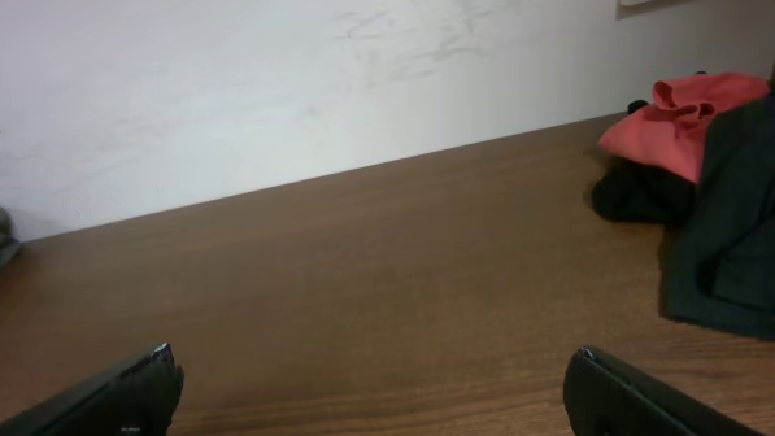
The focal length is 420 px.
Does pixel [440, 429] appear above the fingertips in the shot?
no
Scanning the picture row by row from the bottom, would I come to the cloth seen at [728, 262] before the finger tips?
no
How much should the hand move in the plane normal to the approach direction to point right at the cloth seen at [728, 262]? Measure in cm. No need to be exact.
right by 25 centimeters and down by 8 centimeters
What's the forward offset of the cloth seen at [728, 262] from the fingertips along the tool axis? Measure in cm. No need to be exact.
18 centimeters
